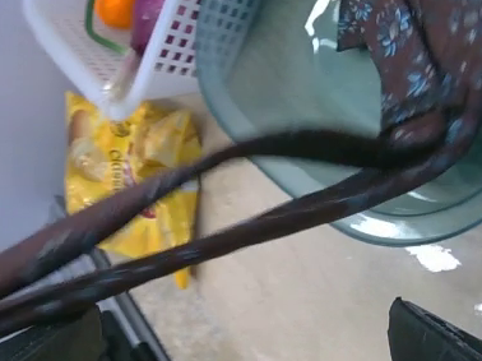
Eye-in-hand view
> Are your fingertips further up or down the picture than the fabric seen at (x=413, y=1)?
The fingertips are further down in the picture.
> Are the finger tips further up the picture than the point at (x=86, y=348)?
Yes.
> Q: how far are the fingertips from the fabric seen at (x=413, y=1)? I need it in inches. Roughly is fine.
That's about 8 in.
